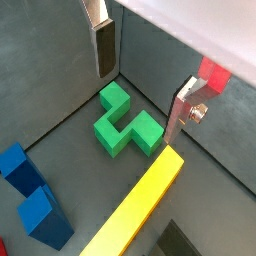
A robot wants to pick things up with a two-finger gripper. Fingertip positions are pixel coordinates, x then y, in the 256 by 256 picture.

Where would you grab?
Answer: [[98, 117], [125, 122]]

